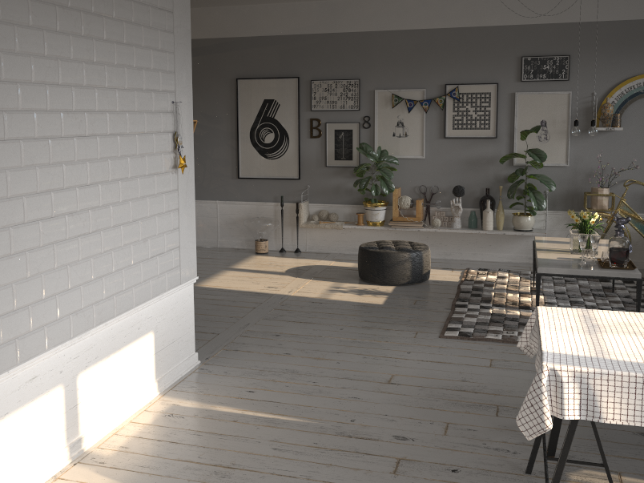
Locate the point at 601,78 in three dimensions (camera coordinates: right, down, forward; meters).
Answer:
(2.96, -1.73, 7.53)

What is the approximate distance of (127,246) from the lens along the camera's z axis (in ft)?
12.6

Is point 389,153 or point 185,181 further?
point 389,153

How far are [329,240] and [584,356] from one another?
612 centimetres

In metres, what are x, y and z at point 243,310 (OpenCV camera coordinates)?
(-0.68, 0.59, 6.11)

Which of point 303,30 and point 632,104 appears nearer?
point 632,104

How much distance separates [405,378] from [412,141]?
4.16 metres

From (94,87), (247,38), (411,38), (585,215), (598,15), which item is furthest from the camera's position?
(247,38)

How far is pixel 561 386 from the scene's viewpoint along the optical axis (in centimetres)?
249

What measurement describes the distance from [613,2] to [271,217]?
14.8 ft

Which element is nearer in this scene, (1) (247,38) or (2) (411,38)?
(2) (411,38)

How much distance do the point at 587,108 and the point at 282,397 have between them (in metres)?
5.14

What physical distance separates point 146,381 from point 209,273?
3.40 m

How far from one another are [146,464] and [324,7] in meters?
6.14

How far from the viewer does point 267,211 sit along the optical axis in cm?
879

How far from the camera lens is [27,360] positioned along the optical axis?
3089 millimetres

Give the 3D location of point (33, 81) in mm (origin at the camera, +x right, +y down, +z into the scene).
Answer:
(-1252, -694, 3000)

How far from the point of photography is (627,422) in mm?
2462

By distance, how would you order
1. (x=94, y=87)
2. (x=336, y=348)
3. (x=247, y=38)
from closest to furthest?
(x=94, y=87) → (x=336, y=348) → (x=247, y=38)

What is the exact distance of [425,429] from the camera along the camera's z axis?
3.83 metres

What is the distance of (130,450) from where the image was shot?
3.57m

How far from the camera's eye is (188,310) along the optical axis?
466 centimetres

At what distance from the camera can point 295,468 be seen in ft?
11.2
